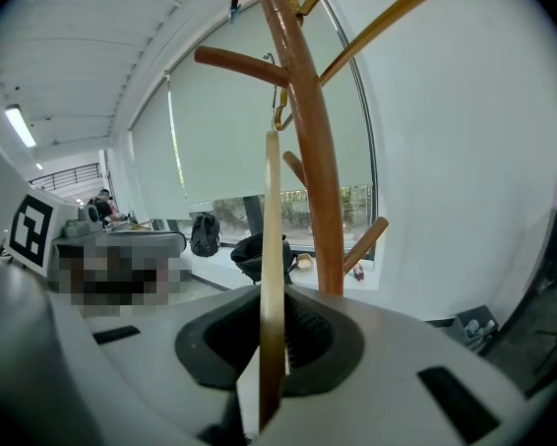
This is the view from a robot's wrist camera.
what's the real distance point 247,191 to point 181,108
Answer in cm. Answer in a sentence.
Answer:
The 3D distance between point 247,191 and point 181,108 comes to 115.2 cm.
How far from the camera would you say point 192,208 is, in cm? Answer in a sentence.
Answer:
The z-distance from the camera to point 192,208 is 153.0 cm.
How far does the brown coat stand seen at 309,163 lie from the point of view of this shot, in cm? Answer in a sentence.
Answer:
From the viewpoint of this photo, the brown coat stand seen at 309,163 is 12.6 cm away.
